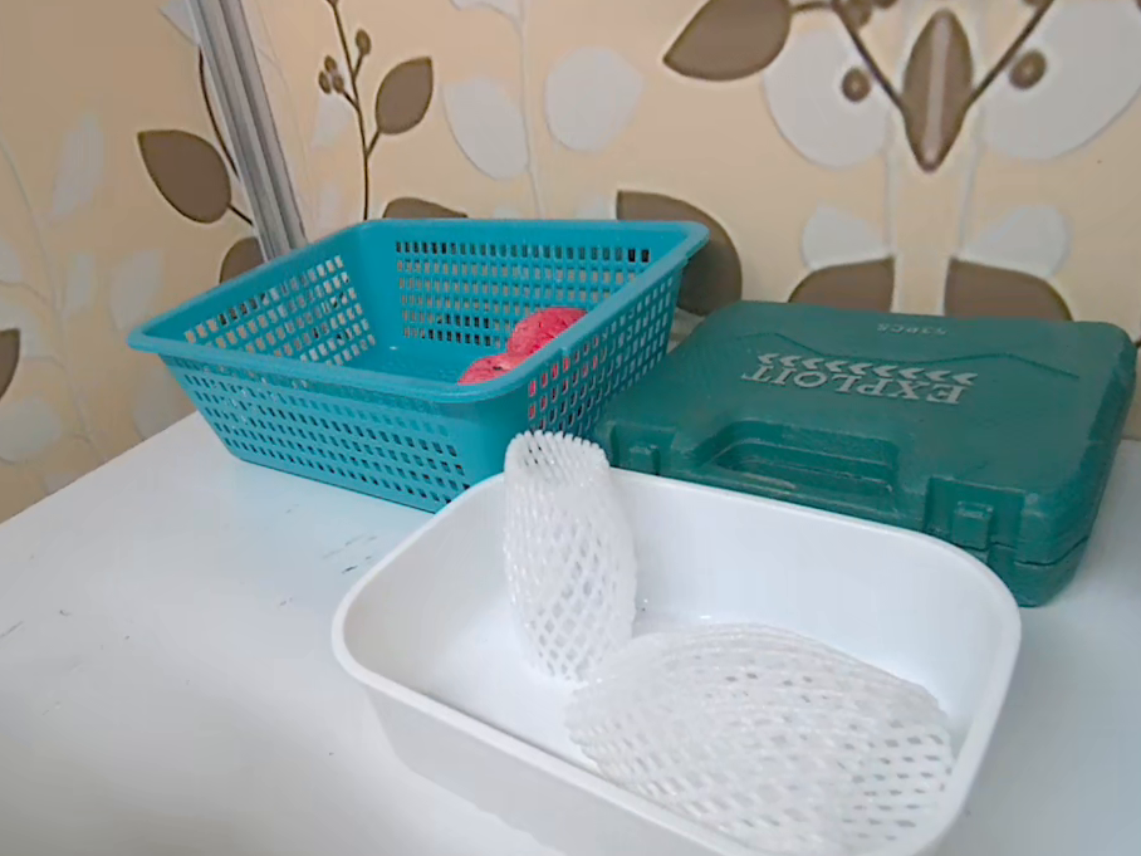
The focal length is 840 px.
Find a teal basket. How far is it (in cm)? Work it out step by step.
Location: (287, 389)
Opposite edges: (163, 360), (648, 368)
Size in pixels = sqrt((648 - 163)^2 + (368 - 360)^2) = 485 px
Real size ≈ 33.3 cm
Distance = focal length * real size / size in pixels = 840 * 33.3 / 485 = 57.7 cm
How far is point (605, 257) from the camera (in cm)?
61.5
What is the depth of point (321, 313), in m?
0.74
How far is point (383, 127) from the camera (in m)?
0.73
